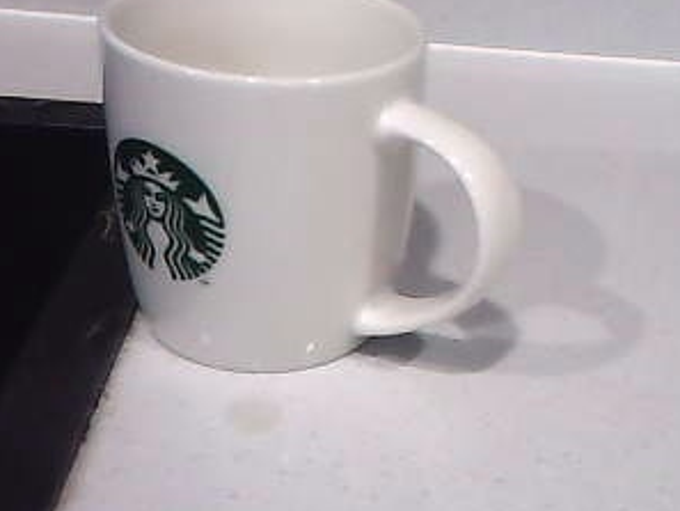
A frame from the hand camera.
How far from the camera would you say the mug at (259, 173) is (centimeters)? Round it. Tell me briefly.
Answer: Roughly 27 cm.
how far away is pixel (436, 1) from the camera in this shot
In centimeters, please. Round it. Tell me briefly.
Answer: About 53 cm.
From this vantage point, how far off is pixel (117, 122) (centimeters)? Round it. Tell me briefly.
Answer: 28 cm from the camera.
